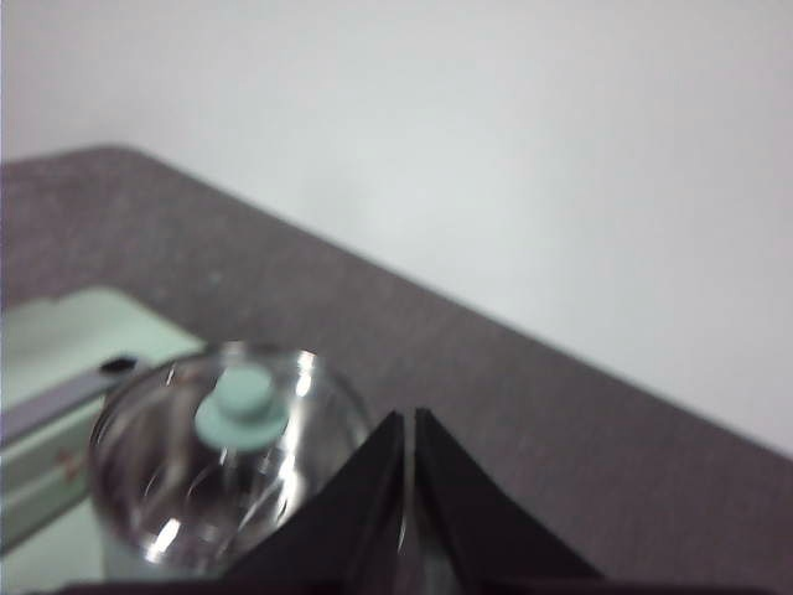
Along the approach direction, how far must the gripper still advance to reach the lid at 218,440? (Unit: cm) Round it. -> about 14 centimeters
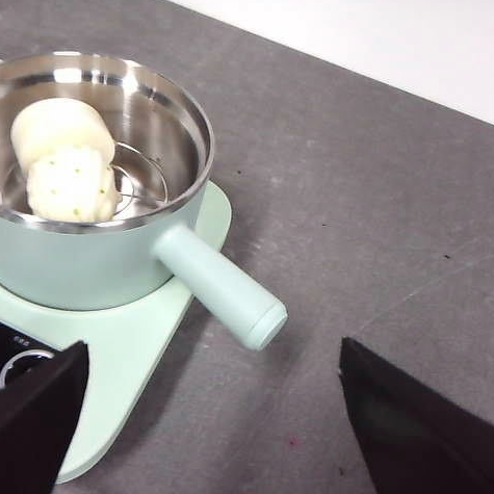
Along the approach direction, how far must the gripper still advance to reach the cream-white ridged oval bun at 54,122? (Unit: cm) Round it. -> about 20 centimeters
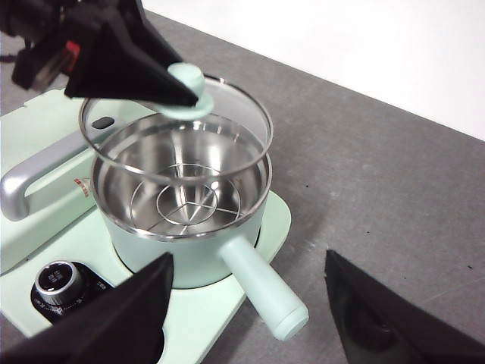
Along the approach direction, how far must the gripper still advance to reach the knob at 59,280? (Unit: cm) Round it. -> about 14 centimeters
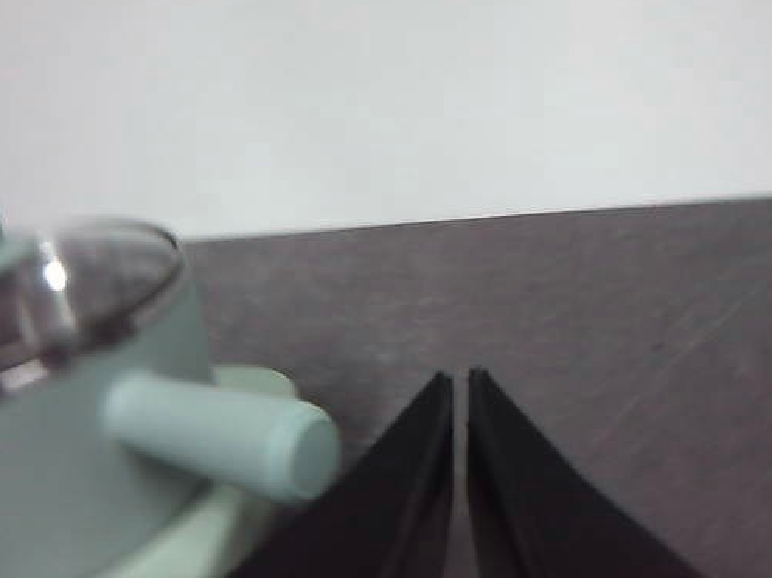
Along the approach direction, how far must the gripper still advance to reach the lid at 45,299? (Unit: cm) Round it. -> about 19 centimeters
